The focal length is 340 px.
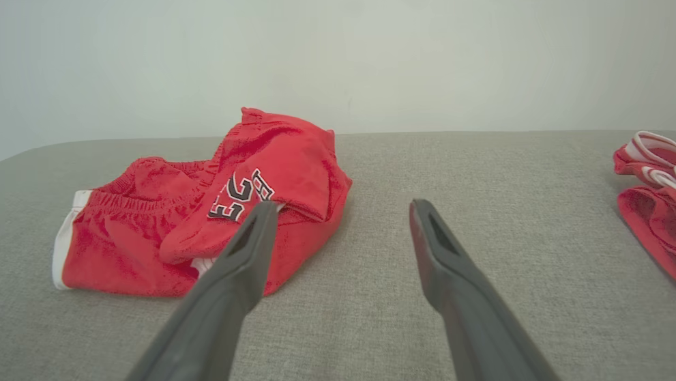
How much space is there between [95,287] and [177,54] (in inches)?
19.14

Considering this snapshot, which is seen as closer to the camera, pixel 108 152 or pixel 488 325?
pixel 488 325

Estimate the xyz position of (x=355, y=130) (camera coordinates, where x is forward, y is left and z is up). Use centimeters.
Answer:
(59.4, -3.1, 10.8)

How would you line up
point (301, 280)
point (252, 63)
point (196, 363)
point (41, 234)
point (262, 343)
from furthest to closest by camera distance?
1. point (252, 63)
2. point (41, 234)
3. point (301, 280)
4. point (262, 343)
5. point (196, 363)

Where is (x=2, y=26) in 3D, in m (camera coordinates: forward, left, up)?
(0.624, 0.625, 0.306)

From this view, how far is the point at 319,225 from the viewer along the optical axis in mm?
218

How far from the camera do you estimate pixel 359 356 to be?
174 millimetres

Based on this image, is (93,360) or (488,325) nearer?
(488,325)

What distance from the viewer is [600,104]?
493mm

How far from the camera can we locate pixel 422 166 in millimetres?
332

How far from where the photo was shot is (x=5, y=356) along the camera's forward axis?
0.669ft

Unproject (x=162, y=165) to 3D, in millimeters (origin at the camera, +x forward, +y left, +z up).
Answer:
(313, 160, 23)

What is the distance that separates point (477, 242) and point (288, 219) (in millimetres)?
133

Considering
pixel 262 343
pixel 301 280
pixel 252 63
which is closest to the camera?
pixel 262 343

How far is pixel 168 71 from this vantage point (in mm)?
607

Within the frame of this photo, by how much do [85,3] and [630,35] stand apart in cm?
85.9

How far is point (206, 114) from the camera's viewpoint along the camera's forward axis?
2.074 feet

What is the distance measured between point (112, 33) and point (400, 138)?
542 mm

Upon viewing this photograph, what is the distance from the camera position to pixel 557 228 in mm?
233

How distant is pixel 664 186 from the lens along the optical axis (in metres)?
0.215

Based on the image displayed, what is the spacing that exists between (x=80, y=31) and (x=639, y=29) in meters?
0.893

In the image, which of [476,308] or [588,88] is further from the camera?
[588,88]

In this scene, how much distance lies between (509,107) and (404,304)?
0.451 meters
